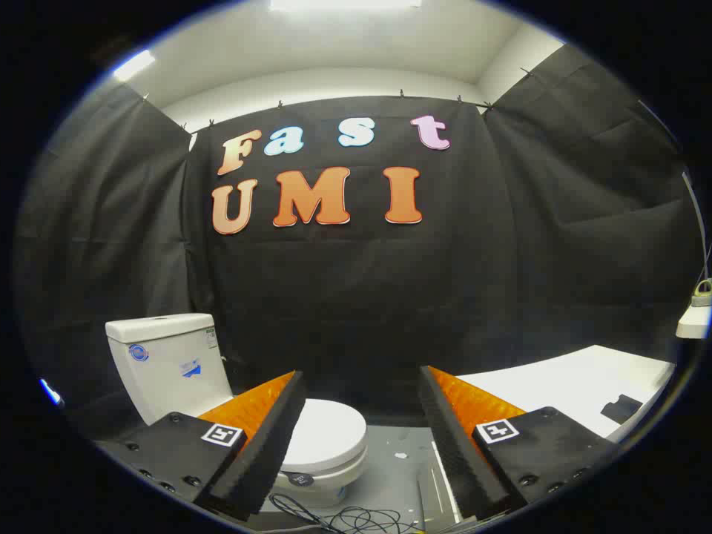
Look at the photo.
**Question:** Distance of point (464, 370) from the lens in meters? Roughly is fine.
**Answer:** 1.2 m

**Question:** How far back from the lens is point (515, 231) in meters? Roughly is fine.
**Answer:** 1.1 m

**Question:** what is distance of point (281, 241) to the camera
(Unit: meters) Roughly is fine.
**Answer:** 1.4 m

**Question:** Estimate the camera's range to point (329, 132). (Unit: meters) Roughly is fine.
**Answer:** 1.3 m

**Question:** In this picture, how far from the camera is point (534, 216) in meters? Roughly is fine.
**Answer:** 1.0 m

